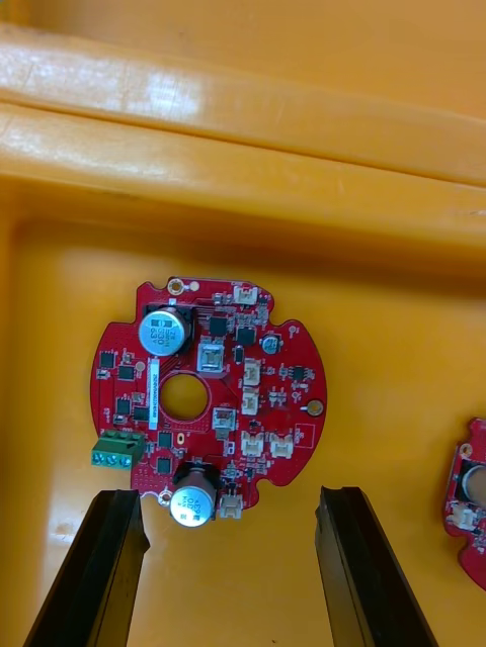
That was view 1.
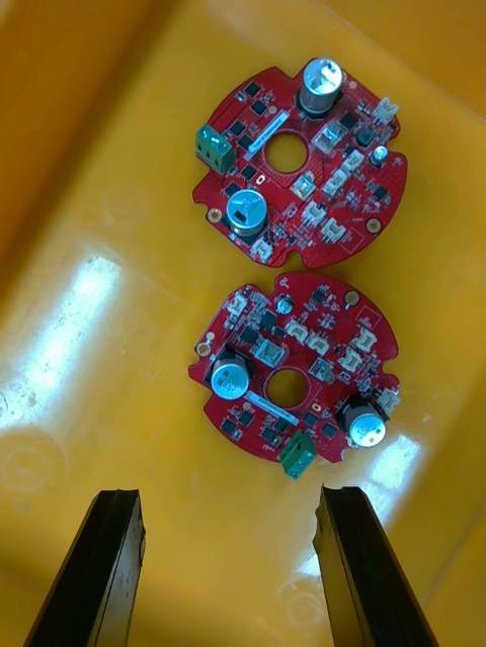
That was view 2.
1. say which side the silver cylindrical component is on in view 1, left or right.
Left
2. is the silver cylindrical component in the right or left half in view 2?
Right
